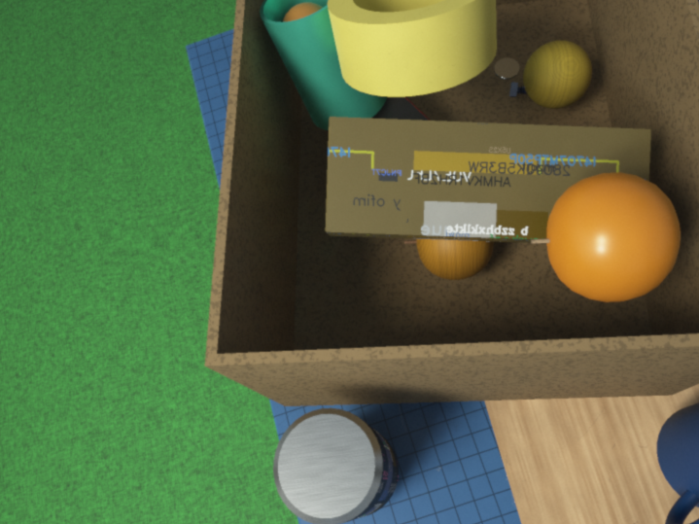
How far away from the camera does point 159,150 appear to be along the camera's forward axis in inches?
67.38

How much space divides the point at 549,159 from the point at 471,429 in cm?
21.3

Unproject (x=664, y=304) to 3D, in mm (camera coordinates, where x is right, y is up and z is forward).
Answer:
(231, -31, 421)

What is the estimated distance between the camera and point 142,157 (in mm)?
1712

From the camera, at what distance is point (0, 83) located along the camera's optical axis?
191.4 cm

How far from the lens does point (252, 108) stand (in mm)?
418

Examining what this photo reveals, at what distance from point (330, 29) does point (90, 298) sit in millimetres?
1357

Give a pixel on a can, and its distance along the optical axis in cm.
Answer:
[333, 468], 33.7 cm

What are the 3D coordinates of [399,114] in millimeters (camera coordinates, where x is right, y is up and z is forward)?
(42, 125, 492)

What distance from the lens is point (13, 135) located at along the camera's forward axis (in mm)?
1823

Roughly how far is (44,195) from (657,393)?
1739 mm

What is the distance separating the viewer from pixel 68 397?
147.4 cm

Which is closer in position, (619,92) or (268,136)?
(268,136)

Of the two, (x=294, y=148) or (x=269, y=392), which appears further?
(x=294, y=148)

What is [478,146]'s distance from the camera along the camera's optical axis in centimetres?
36.9

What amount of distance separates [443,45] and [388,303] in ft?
0.72

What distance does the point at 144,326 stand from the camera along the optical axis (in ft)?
4.96

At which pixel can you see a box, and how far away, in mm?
[465, 175], 369 mm
